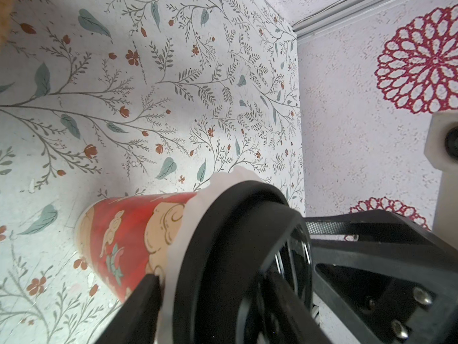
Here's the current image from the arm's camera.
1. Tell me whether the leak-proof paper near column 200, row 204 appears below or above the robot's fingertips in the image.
above
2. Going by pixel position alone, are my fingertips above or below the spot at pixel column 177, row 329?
above
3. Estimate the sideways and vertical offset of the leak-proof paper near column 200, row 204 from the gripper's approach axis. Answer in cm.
left: 0.7 cm and up: 2.8 cm
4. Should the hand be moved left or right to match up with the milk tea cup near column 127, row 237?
left
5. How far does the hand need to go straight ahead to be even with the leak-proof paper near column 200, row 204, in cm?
1.5 cm
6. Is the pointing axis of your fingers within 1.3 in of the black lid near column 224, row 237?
yes
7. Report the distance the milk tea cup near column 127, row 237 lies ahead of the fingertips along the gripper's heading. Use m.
0.030 m
